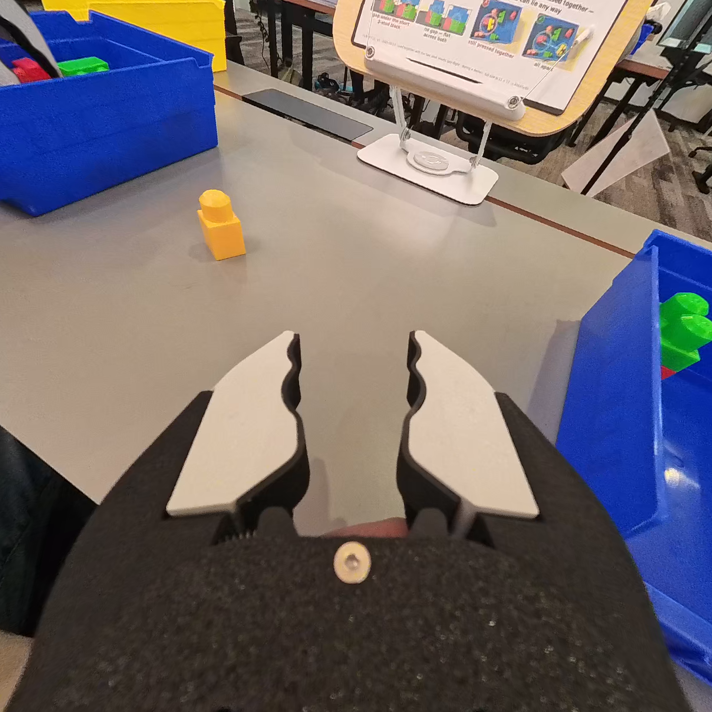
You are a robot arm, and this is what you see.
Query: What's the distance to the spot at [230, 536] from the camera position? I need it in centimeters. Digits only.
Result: 6.2
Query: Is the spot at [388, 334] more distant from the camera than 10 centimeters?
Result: yes
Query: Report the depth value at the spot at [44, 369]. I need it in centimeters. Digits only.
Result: 21.8
